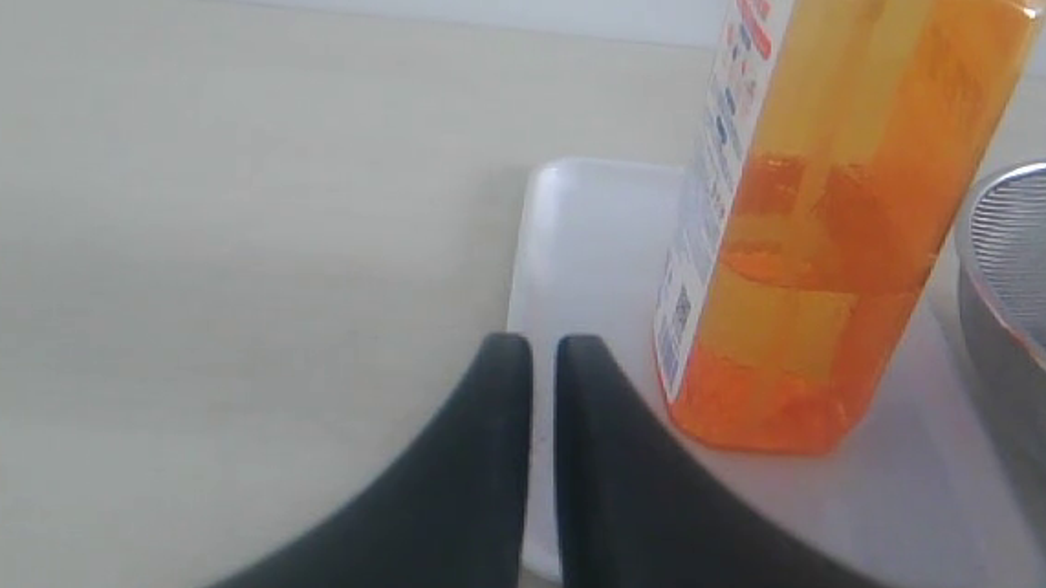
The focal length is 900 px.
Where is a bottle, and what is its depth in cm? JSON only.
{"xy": [891, 6], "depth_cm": 23.2}
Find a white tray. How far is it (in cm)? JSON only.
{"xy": [911, 504], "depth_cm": 33.1}
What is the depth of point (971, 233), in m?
0.362
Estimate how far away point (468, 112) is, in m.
0.537
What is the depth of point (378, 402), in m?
0.344
